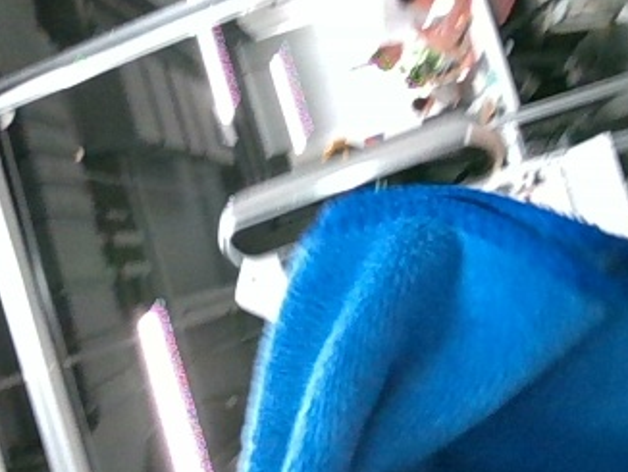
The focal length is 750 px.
Question: Please compute the straight-line distance between the point at <338, 307> and the point at <453, 382>. I need it in metres. Reply in plain English.
Answer: I'd say 0.024 meters.

Question: Please report the distance between the lens and the point at <270, 367>. I need it in metres. Reply in plain English.
Answer: Its depth is about 0.138 meters.

Question: depth from camera for the point at <469, 286>
I need it in metres. Reply in plain English.
Answer: Its depth is about 0.135 meters.

Question: Camera-to-point at <338, 307> range, in metres? Reply in plain English.
Answer: 0.136 meters from the camera.

Question: Tell me how far it is between the point at <469, 286> and the point at <534, 390>. I need it in metres. Reply in plain English.
Answer: Close to 0.023 meters.

Question: Which is more close to camera, the point at <237, 228> or the point at <453, 382>? Reply in plain English.
Answer: The point at <453, 382>, it seems.

